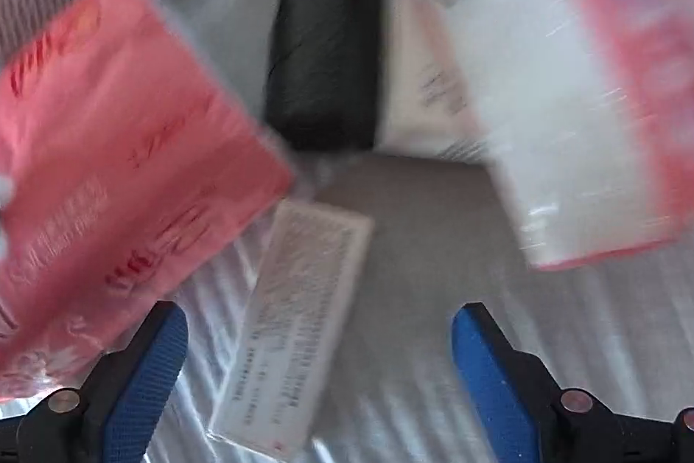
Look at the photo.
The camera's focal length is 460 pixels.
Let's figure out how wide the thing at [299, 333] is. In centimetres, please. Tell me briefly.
The thing at [299, 333] measures 3 centimetres across.
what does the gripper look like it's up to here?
It looks like it's reaching in to pick up one of the packaged items on the grey surface.
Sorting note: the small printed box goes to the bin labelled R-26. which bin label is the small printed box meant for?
R-26
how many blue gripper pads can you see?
There are two blue pads.
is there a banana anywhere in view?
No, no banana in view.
